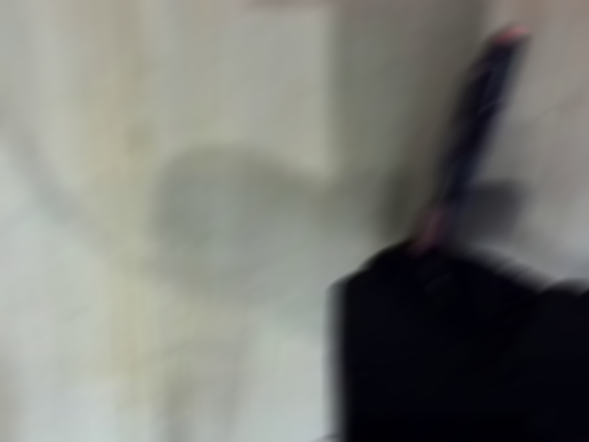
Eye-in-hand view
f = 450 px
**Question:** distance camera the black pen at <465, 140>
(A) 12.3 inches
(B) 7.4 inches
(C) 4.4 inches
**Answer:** B

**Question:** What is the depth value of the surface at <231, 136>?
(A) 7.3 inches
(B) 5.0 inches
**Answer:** A

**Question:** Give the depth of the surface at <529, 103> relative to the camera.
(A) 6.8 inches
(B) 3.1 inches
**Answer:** A

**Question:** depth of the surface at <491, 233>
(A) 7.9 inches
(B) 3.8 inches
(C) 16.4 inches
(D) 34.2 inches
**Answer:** A

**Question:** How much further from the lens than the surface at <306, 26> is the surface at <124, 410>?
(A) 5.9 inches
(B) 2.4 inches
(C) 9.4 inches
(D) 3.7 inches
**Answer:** D

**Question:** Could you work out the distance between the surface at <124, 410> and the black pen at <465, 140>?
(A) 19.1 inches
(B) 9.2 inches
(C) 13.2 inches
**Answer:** B

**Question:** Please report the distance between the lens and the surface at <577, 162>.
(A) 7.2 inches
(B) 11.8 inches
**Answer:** A

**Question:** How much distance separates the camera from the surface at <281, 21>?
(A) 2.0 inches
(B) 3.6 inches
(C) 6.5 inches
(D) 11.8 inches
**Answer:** C

